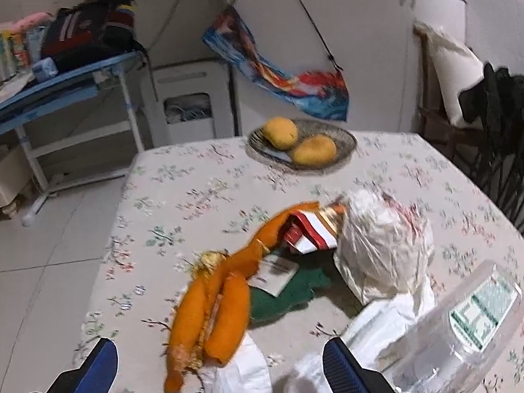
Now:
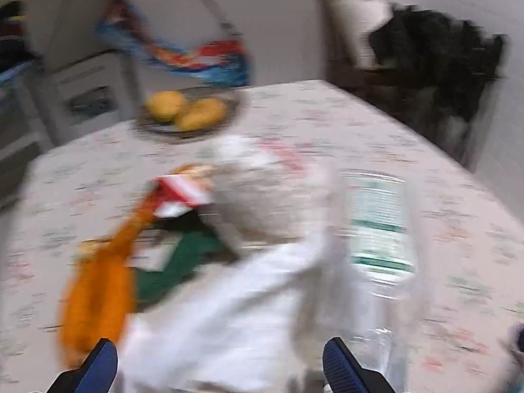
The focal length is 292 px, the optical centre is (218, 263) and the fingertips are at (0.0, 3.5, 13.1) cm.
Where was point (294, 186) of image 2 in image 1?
[410, 246]
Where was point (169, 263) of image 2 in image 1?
[283, 290]
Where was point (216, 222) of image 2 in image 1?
[340, 265]
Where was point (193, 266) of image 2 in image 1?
[307, 298]
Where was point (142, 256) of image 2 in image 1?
[261, 278]
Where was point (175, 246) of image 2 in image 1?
[291, 276]
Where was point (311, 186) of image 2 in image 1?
[422, 248]
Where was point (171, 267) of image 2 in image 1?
[285, 294]
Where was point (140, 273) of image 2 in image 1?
[255, 293]
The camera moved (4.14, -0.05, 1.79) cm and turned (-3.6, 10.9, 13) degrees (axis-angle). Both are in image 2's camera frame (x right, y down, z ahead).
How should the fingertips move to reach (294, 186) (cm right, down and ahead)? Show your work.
Match in image 1: (410, 246)
Lens distortion: too large to triangulate
Depth by eye ≈ 16.2 cm
Right of the camera ≈ 4.5 cm
Down from the camera ≈ -4.5 cm
Offset = (right, down, depth) - fingertips = (4.5, -4.5, 16.2) - (0.0, 3.5, 13.1) = (4.5, -8.0, 3.1) cm
Would the fingertips close on that exact spot? no
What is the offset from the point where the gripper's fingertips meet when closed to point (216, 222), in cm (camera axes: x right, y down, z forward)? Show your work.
Match in image 1: (340, 265)
Lens distortion: too large to triangulate
Depth by eye ≈ 18.5 cm
Right of the camera = (x - centre x) × depth / focal length = (216 - 218) × 18.5 / 292 = -0.1 cm
Down from the camera = (y - centre y) × depth / focal length = (222 - 263) × 18.5 / 292 = -2.6 cm
Offset = (right, down, depth) - fingertips = (-0.1, -2.6, 18.5) - (0.0, 3.5, 13.1) = (-0.1, -6.1, 5.4) cm
Would the fingertips close on that exact spot? no
